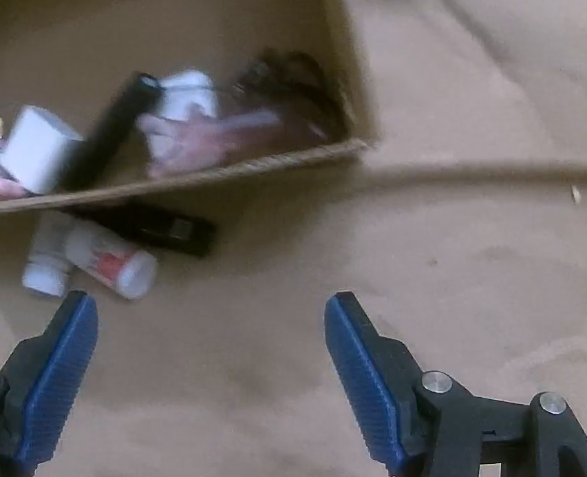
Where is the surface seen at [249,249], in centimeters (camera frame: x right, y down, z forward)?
(-2.1, 0.5, 20.7)

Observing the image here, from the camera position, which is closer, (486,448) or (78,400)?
(486,448)

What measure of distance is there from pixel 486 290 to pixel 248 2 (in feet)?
0.656

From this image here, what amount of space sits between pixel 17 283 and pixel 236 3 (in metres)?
0.215

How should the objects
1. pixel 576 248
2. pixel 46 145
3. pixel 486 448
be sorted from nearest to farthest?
pixel 486 448
pixel 576 248
pixel 46 145

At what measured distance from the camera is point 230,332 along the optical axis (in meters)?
0.198

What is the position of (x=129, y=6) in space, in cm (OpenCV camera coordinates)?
(-9.8, -14.4, 22.1)

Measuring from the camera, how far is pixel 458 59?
0.215 meters

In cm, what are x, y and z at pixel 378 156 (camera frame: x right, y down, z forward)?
(4.4, -4.0, 20.8)

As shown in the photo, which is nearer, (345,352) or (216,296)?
(345,352)

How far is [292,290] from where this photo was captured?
0.654 feet

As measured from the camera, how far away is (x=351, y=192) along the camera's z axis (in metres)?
0.206

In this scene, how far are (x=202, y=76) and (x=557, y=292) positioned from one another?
21.5 centimetres

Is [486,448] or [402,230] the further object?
[402,230]

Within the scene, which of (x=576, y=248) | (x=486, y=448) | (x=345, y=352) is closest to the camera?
(x=486, y=448)

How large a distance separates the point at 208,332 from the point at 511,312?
147 millimetres

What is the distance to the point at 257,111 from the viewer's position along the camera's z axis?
20.2cm

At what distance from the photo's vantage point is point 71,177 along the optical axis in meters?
0.218

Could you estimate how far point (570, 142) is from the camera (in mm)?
193

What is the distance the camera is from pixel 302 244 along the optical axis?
20.4 centimetres

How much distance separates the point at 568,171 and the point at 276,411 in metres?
0.189

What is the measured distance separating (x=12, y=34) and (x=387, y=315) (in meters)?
0.303

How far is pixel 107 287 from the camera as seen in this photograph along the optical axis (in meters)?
0.211
